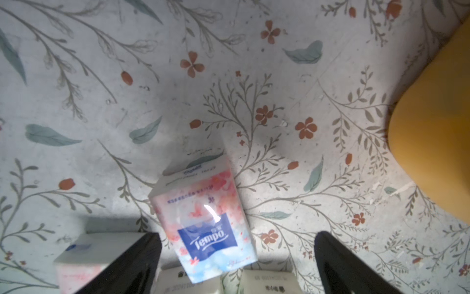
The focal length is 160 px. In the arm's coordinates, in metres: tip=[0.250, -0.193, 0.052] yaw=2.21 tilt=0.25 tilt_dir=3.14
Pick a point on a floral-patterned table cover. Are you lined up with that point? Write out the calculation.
Floral-patterned table cover: at (136, 85)
Where the gripper would land: (231, 223)
Gap right in the picture ≈ -0.057 m
Gap up in the picture ≈ 0.082 m
Picture right, in the arm's axes = (cos(yaw), sin(yaw)) = (cos(2.21), sin(2.21)) = (-0.597, 0.803)
Picture up, in the arm's axes = (-sin(yaw), cos(yaw)) = (-0.803, -0.597)
Move = gap right · picture right + gap up · picture up = -0.057 · (-0.597, 0.803) + 0.082 · (-0.803, -0.597) = (-0.032, -0.095) m
Goal = tip + move = (0.250, -0.193) + (-0.032, -0.095) = (0.218, -0.288) m
Distance to move = √((-0.032)² + (-0.095)²) = 0.100 m
Lined up (within 0.02 m)? 0.100 ≥ 0.02, so no
